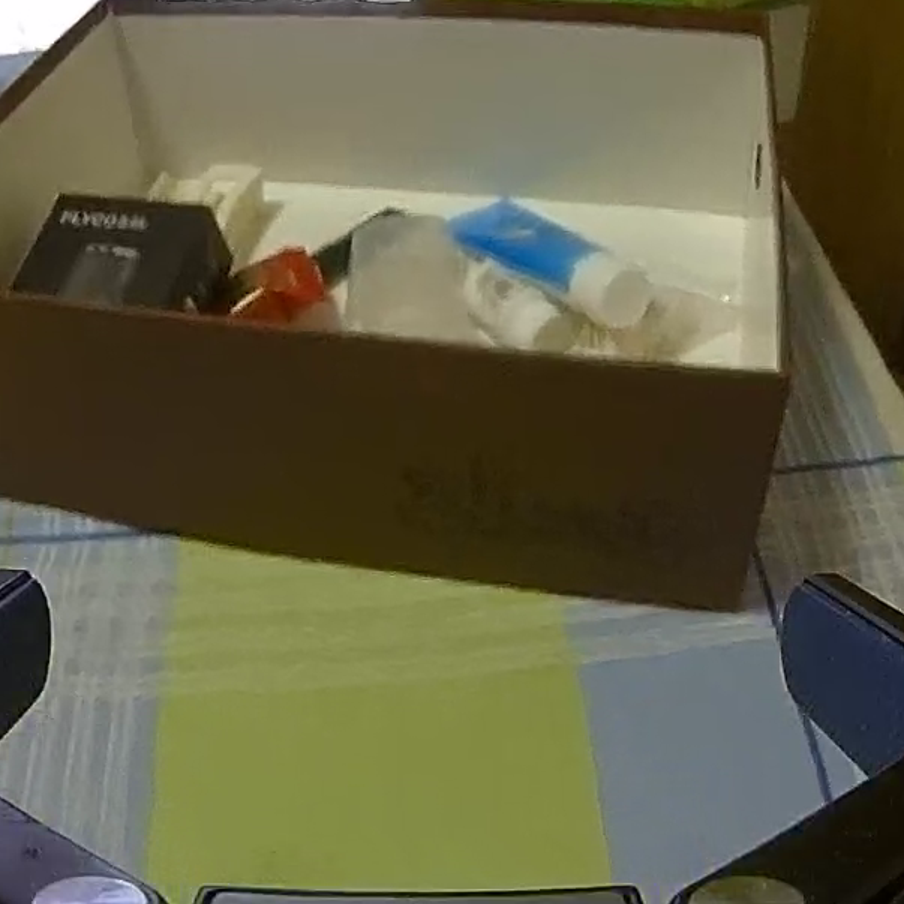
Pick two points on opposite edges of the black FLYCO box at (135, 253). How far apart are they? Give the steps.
Real span ≈ 8.6 cm
Endpoints: (33, 244), (231, 263)
Apparent span = √((231 - 33)² + (263 - 244)²) = 199 px
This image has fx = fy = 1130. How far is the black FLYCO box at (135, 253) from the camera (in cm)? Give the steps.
Distance from the camera = focal length × real span / apparent span = 1130 × 8.6 / 199 = 48.8 cm
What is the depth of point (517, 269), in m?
0.49
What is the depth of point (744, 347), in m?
0.46
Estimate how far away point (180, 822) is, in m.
0.32
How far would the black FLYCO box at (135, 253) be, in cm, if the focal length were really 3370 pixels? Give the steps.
Distance from the camera = focal length × real span / apparent span = 3370 × 8.6 / 199 = 145.6 cm
